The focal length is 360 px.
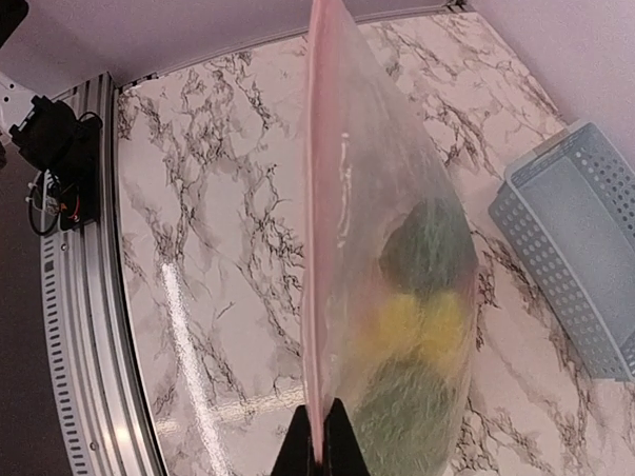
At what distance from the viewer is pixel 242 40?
1.924 ft

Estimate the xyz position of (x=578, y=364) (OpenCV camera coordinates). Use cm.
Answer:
(33.0, 16.0, 35.8)

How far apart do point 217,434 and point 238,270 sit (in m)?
0.191

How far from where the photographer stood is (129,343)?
1.263 feet

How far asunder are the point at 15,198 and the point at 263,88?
465mm

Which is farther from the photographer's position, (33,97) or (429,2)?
(429,2)

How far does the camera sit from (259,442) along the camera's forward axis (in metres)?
0.346

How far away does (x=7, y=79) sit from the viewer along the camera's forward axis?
0.297 metres

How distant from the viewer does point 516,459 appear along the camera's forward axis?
325mm

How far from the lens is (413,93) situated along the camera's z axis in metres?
0.504

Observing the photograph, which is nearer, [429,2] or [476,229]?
[476,229]

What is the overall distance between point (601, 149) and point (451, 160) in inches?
9.07

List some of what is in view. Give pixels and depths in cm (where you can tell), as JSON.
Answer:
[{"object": "metal rail", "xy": [95, 302], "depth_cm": 40.3}, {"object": "bag", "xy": [400, 302]}]

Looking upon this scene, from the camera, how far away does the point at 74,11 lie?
0.412m

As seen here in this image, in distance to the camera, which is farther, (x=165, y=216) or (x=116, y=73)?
(x=116, y=73)

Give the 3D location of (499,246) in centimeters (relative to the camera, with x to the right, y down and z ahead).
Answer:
(22.8, 1.1, 41.6)

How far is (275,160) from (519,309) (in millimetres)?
362

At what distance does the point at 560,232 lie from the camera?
16.40 inches
